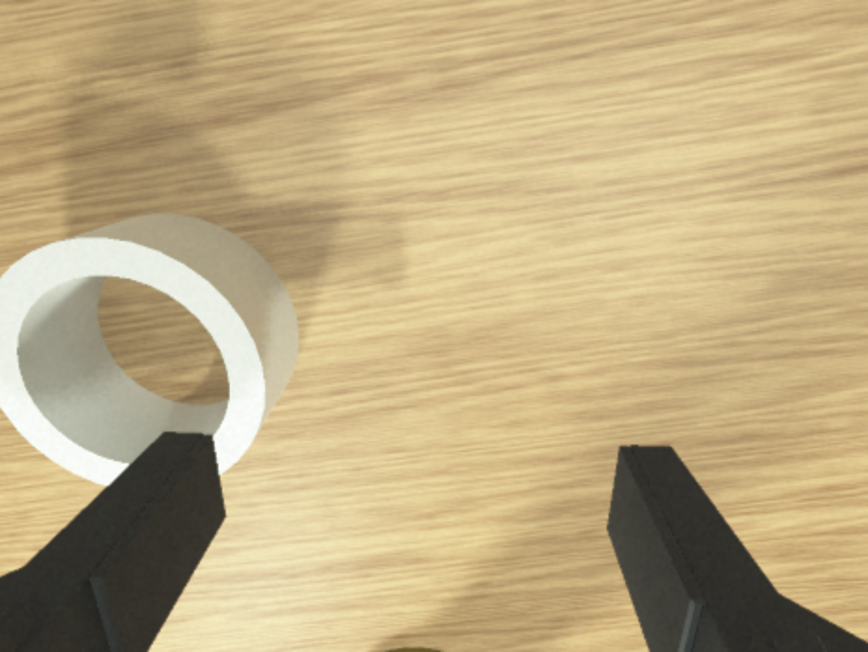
What is the fingertip distance to the roll of tape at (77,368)?
[a] 33.4 cm [b] 19.5 cm [c] 6.7 cm [d] 11.4 cm
b

What is the fingertip distance to the surface at (178,400)?
[a] 4.3 cm [b] 9.2 cm [c] 2.0 cm [d] 19.7 cm
d

What is the fingertip distance to the surface at (407,460)?
[a] 50.6 cm [b] 29.4 cm [c] 87.0 cm [d] 17.1 cm
d

